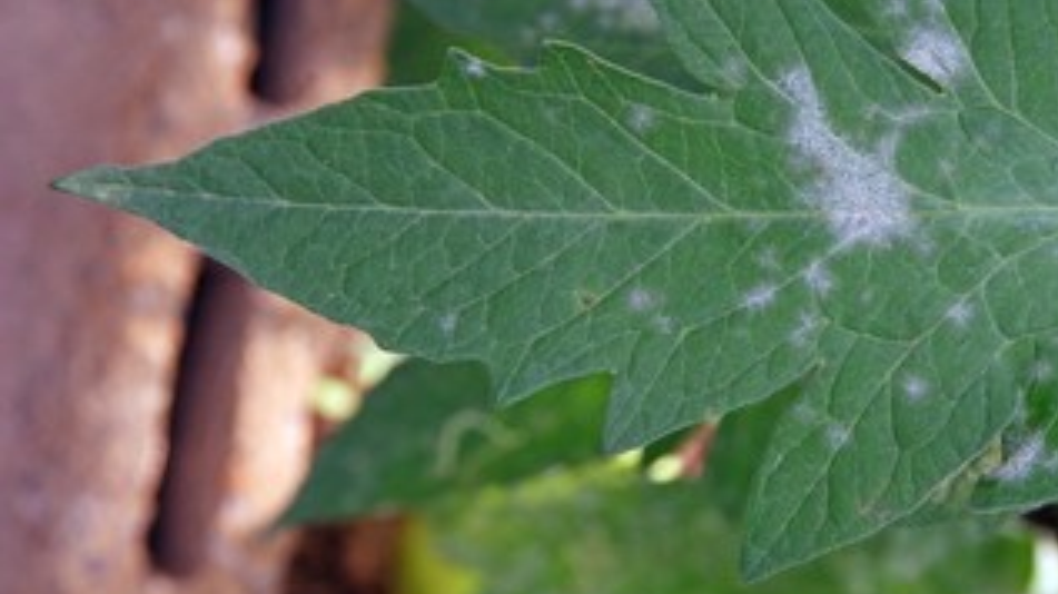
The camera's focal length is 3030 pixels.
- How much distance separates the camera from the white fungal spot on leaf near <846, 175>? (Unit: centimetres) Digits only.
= 18.5
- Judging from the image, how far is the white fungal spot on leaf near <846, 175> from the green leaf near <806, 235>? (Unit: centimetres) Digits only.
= 0.4
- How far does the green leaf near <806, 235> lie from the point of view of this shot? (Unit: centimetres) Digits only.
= 18.5
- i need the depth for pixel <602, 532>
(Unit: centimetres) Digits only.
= 30.7
